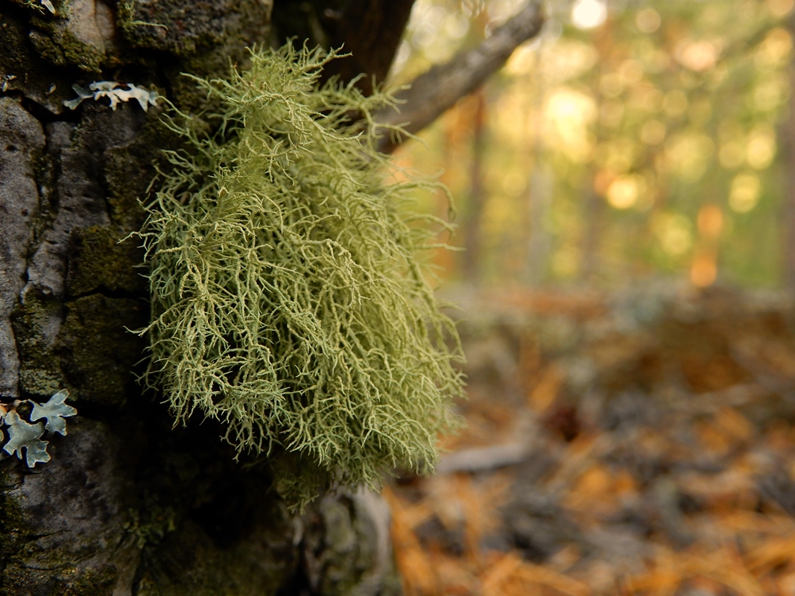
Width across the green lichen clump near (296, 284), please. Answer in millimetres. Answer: 49 millimetres
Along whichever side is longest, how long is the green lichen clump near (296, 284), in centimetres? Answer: 7.5 centimetres
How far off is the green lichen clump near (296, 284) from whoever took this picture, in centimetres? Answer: 11.9 centimetres
